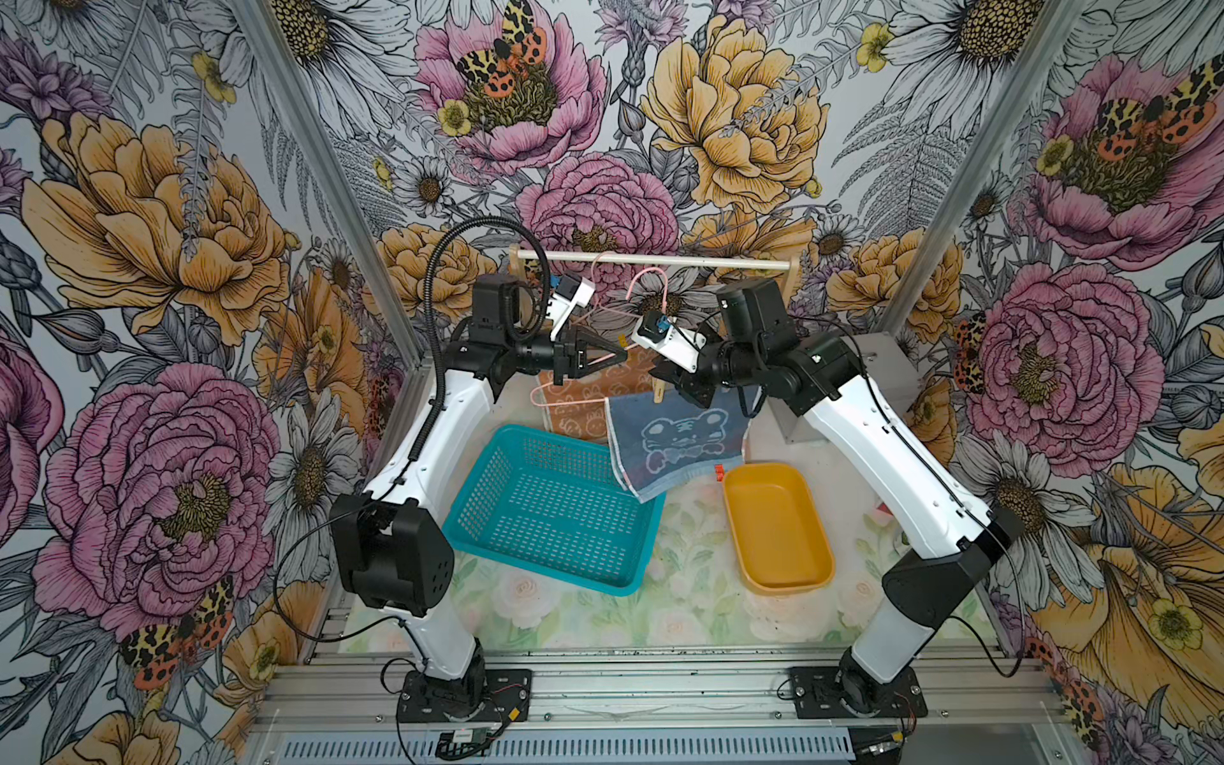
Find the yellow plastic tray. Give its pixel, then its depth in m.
(778, 530), 0.915 m
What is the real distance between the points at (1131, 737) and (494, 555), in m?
0.926
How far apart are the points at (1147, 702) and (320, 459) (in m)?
1.301
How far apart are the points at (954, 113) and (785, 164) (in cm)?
28.9
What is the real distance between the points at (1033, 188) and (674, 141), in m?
0.601
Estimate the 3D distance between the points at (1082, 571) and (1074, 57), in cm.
76.8
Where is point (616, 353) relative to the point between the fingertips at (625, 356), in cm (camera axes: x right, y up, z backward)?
-1.3, 0.3, 0.7
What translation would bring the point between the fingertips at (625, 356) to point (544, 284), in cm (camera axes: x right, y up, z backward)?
-10.6, 8.9, 6.1
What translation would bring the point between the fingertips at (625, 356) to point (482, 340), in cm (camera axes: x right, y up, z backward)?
-18.8, 1.5, 5.8
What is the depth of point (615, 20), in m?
0.753
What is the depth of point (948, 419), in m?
1.004
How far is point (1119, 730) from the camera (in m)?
0.664
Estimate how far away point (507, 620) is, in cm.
82.7
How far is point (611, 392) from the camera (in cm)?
99.0
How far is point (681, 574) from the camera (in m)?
0.879
